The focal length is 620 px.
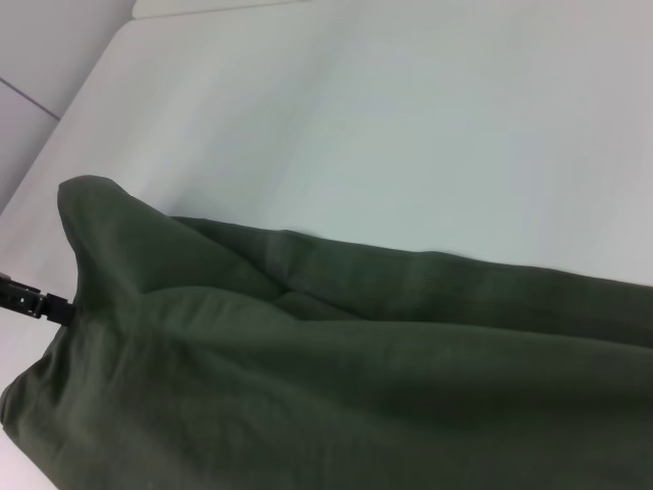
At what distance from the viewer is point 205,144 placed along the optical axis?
0.560 meters

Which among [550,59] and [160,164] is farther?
[160,164]

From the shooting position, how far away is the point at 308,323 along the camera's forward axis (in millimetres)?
373

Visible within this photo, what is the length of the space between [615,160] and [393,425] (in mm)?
178

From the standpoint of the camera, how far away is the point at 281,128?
501mm

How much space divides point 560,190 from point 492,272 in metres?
0.056

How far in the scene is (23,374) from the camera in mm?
529

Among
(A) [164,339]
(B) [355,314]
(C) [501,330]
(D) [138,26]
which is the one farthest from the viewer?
(D) [138,26]

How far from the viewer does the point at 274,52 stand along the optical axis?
0.559 m

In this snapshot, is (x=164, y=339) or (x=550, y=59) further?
(x=164, y=339)

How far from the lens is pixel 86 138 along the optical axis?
0.725 m

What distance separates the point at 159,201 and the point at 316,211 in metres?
0.198

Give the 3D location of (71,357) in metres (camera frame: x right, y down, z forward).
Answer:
(-0.209, 0.088, 0.500)

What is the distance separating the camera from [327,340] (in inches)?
14.06

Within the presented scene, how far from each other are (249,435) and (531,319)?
18.0 cm

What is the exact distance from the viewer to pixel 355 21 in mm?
507

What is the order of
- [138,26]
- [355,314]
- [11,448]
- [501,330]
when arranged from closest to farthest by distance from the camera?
[501,330] → [355,314] → [11,448] → [138,26]

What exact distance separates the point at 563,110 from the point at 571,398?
6.44 inches

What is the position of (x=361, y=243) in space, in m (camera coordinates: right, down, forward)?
(0.018, -0.003, 0.394)

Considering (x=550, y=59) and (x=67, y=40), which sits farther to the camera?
(x=67, y=40)

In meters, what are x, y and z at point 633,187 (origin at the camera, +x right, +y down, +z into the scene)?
(0.148, -0.030, 0.307)

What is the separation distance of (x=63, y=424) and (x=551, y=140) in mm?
398

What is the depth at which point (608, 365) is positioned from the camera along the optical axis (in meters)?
0.273
